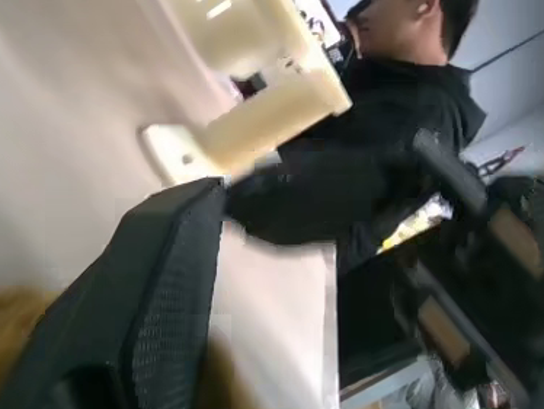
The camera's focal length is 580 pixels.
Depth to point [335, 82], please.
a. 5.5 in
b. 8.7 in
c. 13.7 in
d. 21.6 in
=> c
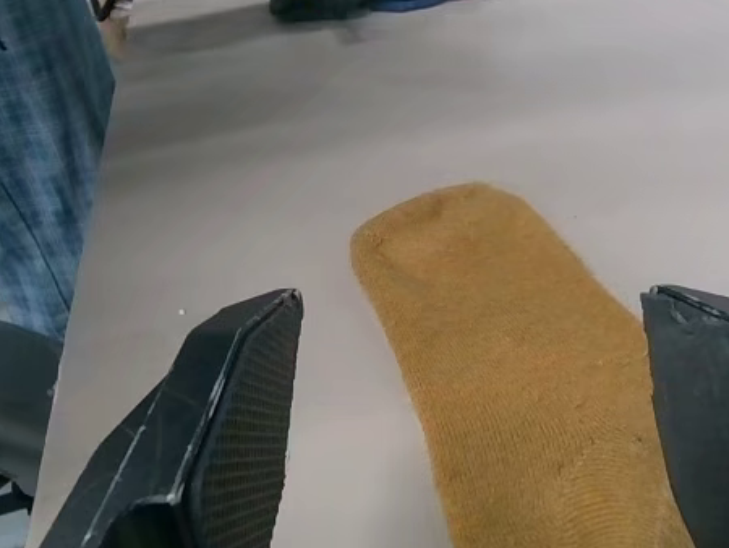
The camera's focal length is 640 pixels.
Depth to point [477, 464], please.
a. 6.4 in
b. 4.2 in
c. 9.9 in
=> a
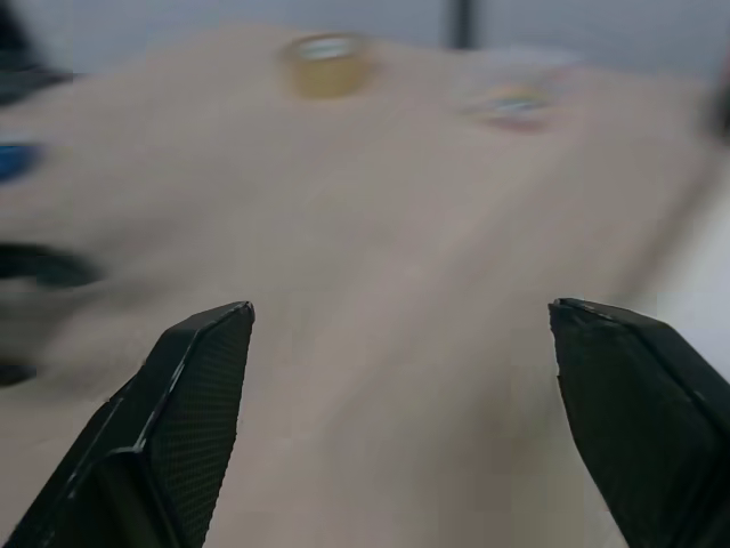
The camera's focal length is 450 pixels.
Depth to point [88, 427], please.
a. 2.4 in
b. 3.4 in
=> a
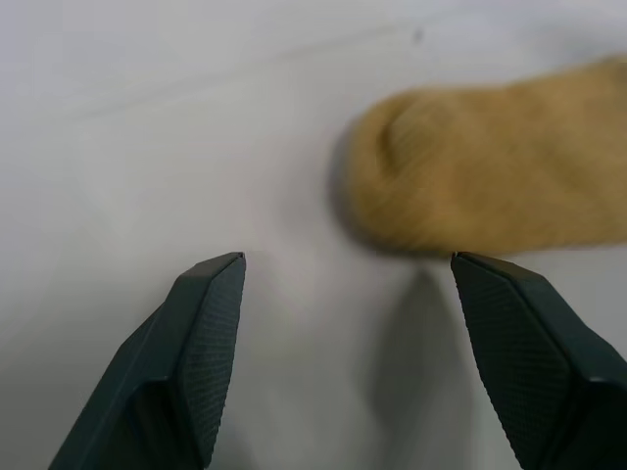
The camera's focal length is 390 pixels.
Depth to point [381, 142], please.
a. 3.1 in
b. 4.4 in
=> b
